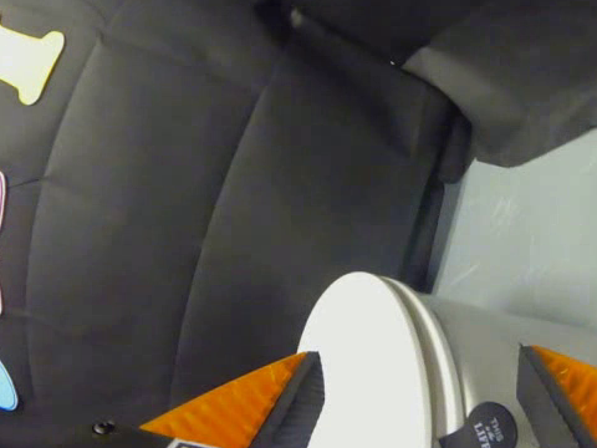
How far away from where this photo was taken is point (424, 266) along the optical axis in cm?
86.6

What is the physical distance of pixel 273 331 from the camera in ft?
2.65

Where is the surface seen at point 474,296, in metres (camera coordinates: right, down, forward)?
(0.317, 0.161, 0.696)

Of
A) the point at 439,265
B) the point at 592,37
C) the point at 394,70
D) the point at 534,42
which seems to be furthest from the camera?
the point at 439,265

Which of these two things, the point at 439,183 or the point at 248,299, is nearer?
the point at 248,299

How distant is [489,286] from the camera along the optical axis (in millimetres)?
662

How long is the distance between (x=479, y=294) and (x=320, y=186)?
376mm

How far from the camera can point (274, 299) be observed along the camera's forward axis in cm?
78.9

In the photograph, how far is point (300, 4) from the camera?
63.8cm

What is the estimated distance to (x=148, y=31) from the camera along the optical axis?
619 millimetres

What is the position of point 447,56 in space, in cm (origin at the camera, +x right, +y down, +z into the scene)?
(25.9, -35.7, 65.8)

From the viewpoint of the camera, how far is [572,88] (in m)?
0.52

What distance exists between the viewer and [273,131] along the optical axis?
2.347 ft

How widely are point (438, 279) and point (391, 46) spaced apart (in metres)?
0.57

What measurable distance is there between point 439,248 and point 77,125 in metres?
0.80

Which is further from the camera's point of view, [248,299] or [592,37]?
[248,299]

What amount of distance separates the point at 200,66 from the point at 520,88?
0.58 m

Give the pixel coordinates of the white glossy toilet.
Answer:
[429,424]
